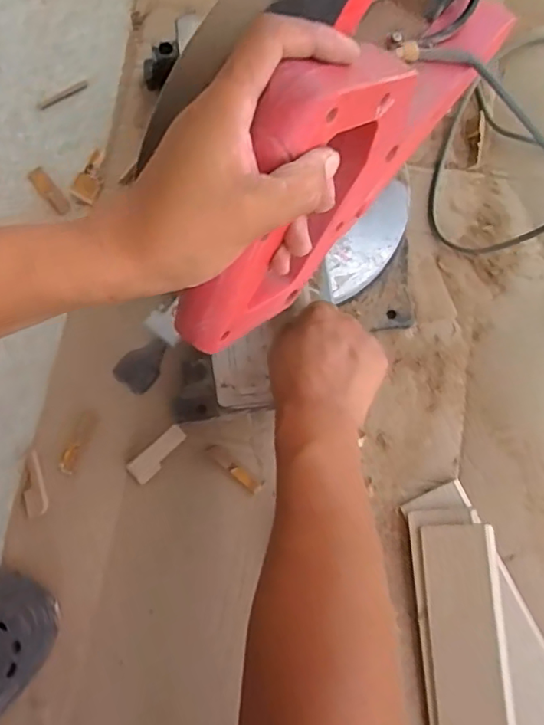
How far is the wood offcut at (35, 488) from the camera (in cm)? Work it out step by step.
Endpoints: (28, 453), (41, 516)
True span ~ 6.9 cm
Span in the image = sqrt((41 - 28)**2 + (516 - 453)**2) = 64 px
Focal length ~ 550 px
Distance from the camera = focal length * true span / span in the image = 550 * 6.9 / 64 = 59.3 cm
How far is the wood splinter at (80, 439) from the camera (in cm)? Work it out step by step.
Endpoints: (93, 411), (62, 473)
True span ~ 7.5 cm
Span in the image = sqrt((93 - 62)**2 + (473 - 411)**2) = 69 px
Distance from the camera = focal length * true span / span in the image = 550 * 7.5 / 69 = 59.8 cm
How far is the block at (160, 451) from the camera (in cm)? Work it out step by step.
Endpoints: (132, 477), (184, 432)
True span ~ 7.4 cm
Span in the image = sqrt((184 - 132)**2 + (477 - 432)**2) = 69 px
Distance from the camera = focal length * true span / span in the image = 550 * 7.4 / 69 = 59.0 cm
